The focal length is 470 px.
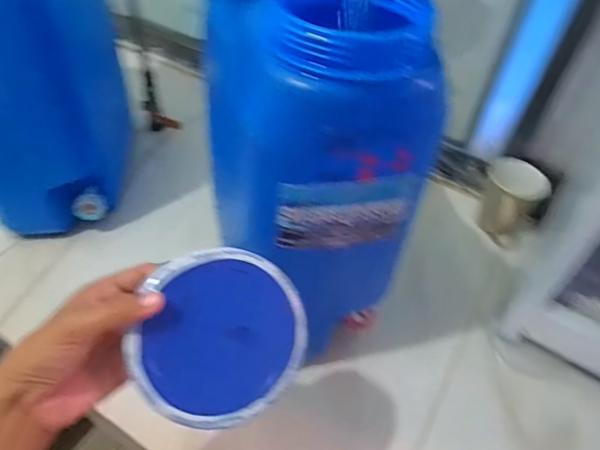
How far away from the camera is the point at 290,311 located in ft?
1.095

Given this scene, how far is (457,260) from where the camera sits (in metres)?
0.695

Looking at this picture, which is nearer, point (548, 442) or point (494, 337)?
point (548, 442)

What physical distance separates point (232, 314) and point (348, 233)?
12.3 cm

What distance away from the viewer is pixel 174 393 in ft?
0.997

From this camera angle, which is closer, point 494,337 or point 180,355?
point 180,355

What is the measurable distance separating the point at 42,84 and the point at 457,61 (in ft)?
1.807

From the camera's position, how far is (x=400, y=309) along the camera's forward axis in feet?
2.045

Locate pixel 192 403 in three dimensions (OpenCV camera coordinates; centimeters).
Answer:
(-7.0, 11.7, 30.8)

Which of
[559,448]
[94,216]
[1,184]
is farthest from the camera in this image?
[94,216]

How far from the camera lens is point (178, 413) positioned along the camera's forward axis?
12.00 inches

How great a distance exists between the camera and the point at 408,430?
52.7 centimetres

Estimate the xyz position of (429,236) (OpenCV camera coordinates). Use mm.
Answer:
(198, 17, 718)

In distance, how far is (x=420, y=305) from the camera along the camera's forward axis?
0.634 metres

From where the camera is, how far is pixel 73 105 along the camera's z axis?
59.6 cm

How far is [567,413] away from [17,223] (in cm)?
74.3

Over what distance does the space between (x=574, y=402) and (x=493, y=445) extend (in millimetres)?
118

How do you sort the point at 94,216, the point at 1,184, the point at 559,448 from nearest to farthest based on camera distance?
the point at 559,448 < the point at 1,184 < the point at 94,216

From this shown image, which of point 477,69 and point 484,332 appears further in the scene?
point 477,69

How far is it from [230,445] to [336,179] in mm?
330

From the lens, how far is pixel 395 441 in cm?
52.1

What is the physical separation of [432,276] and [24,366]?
0.527 metres

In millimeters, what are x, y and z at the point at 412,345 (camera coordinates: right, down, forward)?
(142, 152, 591)
